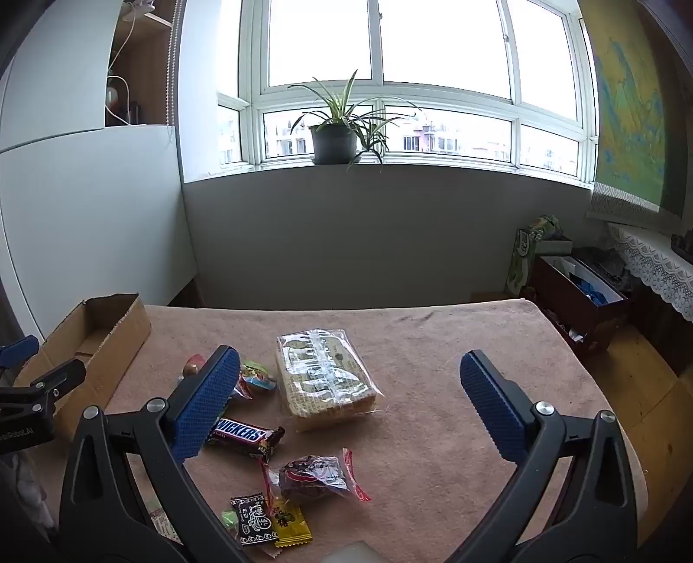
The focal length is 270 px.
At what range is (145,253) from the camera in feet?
1.840

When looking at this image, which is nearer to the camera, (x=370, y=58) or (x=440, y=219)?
(x=440, y=219)

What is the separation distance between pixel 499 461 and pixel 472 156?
1.619 m

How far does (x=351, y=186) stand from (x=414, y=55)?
1.147 m

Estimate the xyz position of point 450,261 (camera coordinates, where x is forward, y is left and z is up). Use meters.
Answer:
(0.825, -0.333, 0.039)

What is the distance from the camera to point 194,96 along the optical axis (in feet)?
2.182

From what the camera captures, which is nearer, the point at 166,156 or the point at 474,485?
the point at 474,485

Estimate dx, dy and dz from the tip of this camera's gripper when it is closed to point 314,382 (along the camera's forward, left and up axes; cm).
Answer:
(9.9, 3.2, -6.3)

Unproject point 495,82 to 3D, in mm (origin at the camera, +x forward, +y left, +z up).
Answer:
(1151, -917, 1195)

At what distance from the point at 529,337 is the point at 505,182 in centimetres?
61.0

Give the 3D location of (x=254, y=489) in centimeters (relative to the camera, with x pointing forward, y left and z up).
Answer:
(15.4, 7.6, -17.5)

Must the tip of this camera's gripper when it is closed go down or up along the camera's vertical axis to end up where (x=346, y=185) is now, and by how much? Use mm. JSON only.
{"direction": "up", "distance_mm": 285}

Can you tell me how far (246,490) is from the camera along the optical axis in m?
0.152

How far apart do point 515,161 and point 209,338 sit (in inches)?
70.60

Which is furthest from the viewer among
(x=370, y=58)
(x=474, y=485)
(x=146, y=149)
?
(x=370, y=58)

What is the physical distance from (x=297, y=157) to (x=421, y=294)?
1027 mm

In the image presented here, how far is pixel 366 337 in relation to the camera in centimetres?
33.6

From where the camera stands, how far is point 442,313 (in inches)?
14.57

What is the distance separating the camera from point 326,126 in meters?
0.650

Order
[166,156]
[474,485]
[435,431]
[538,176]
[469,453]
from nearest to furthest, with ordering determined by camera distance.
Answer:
[474,485], [469,453], [435,431], [166,156], [538,176]

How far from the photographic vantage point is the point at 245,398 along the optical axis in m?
0.232

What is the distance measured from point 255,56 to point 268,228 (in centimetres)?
116.3

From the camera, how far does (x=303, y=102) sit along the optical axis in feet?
4.027

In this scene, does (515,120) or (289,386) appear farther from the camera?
(515,120)

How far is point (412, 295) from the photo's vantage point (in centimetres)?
87.8

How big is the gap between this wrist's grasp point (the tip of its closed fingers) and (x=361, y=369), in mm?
136

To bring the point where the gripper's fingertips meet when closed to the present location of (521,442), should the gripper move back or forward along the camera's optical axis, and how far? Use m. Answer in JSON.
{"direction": "back", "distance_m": 0.076}
